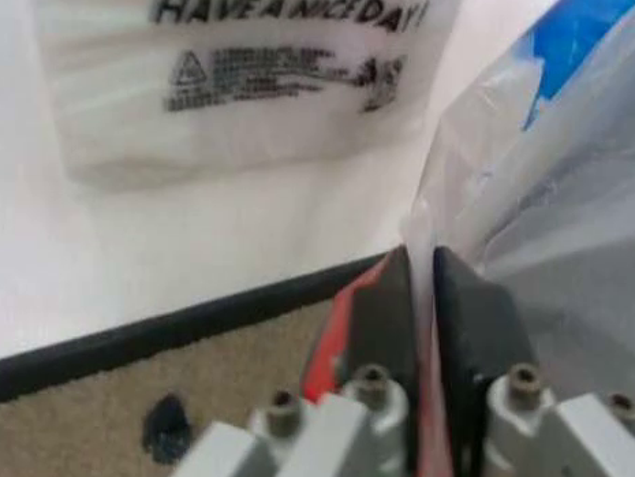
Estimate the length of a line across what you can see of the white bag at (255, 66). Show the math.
True span ~ 29.9 cm
Edge pixels: (45, 66), (436, 66)
Span in pixels = 436 - 45 = 391 px
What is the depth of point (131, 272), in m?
0.417
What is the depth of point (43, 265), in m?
0.363
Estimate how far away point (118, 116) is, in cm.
28.5
